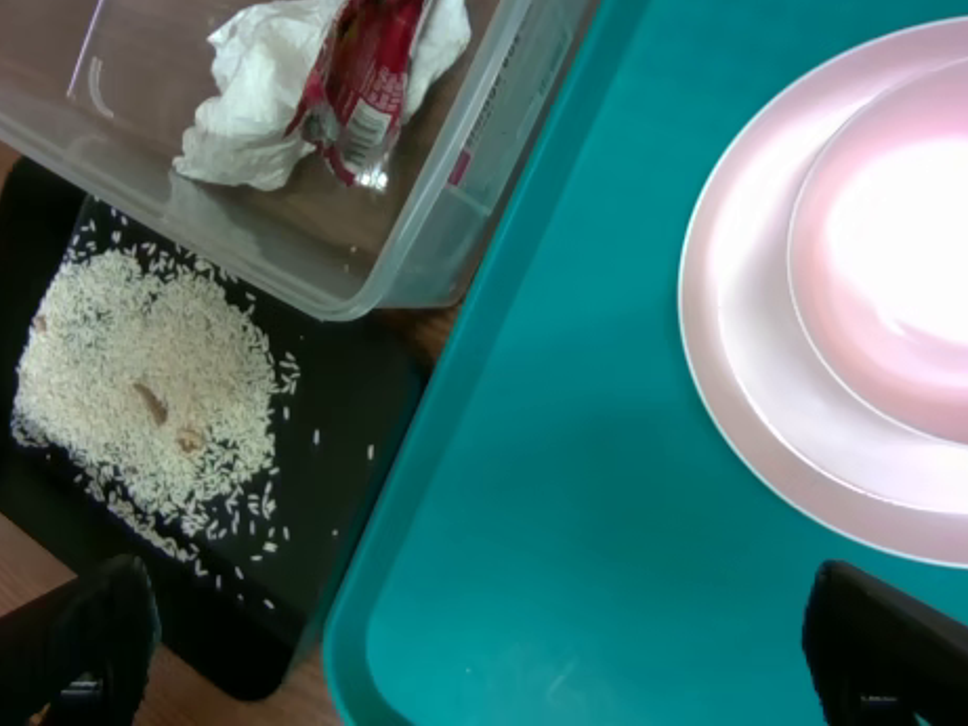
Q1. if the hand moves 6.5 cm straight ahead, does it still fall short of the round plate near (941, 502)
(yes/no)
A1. Yes.

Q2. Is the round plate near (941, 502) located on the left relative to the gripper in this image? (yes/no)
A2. No.

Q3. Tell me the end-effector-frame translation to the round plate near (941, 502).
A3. 16.3 cm right, 7.8 cm down and 12.3 cm forward.

